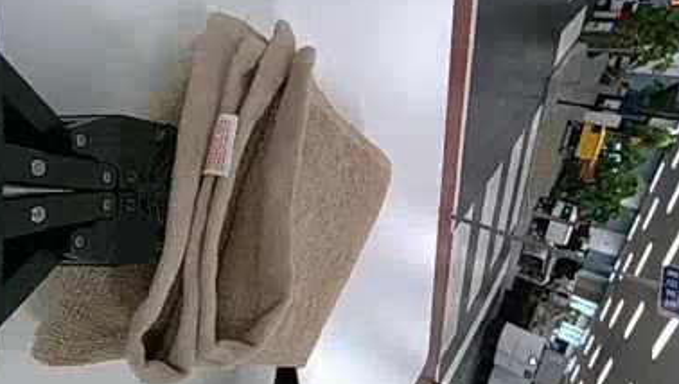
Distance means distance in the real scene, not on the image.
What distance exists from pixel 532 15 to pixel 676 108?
2798 mm

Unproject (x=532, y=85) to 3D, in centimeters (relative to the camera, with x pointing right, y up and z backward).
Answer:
(242.9, 134.7, -493.2)

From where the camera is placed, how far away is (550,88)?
5971mm

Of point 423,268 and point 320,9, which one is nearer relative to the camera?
point 320,9

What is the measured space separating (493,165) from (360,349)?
433.6 cm

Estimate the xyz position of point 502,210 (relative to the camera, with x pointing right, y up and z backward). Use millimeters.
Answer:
(2267, -264, -5484)

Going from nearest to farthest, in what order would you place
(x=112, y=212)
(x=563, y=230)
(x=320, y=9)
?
(x=112, y=212)
(x=320, y=9)
(x=563, y=230)

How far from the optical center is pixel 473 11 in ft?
9.204

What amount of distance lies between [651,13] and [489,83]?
6.088m

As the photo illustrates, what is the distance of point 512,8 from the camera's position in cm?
346.2

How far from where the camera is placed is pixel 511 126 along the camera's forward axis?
182.03 inches

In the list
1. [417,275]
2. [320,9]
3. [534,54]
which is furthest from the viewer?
[534,54]

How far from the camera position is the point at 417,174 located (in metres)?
0.494

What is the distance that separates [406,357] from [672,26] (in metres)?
9.135

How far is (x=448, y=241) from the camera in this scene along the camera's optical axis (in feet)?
12.531

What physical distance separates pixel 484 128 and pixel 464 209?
0.822 m

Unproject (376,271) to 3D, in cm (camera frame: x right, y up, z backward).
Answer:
(4.5, -9.8, -47.9)

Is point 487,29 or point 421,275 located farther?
point 487,29

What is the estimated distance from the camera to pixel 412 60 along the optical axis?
0.393 meters

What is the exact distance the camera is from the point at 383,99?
372 mm

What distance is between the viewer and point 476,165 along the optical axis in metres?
3.956

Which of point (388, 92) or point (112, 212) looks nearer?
point (112, 212)

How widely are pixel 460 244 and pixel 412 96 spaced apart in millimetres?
4056
